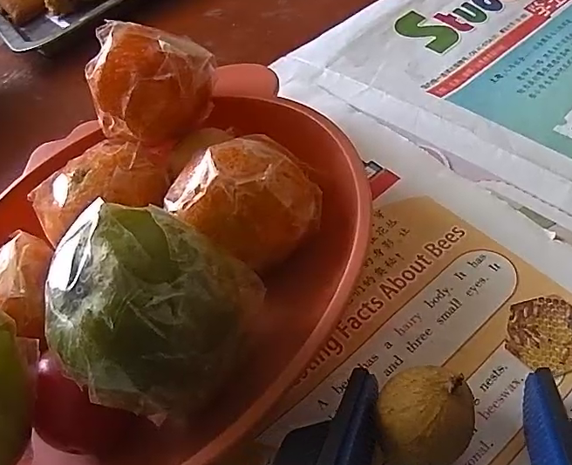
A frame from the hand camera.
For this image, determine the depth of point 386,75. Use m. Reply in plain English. The camera is separated from point 386,75 by 0.21 meters.
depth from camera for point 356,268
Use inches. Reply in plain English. Point 356,268 sits 5 inches from the camera.
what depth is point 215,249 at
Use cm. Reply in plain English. The range from the camera to point 215,249 is 12 centimeters.
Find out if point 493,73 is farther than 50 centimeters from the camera nope
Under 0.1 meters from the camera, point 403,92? nope
